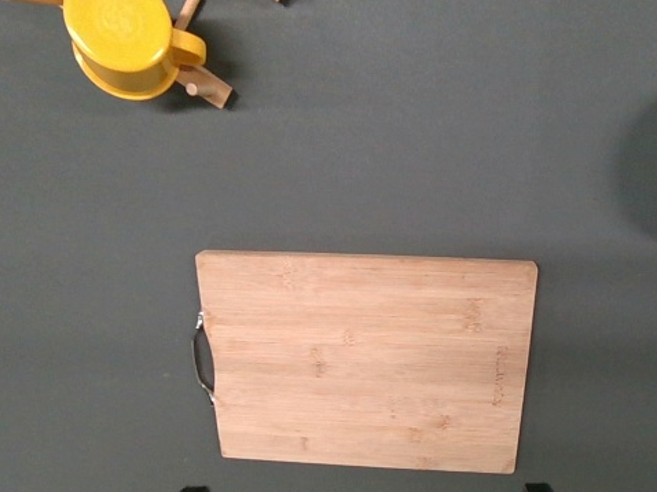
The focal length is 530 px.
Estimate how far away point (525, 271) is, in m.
0.50
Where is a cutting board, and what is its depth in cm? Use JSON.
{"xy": [375, 360], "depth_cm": 54.7}
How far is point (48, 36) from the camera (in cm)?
47.0
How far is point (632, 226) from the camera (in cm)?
49.3
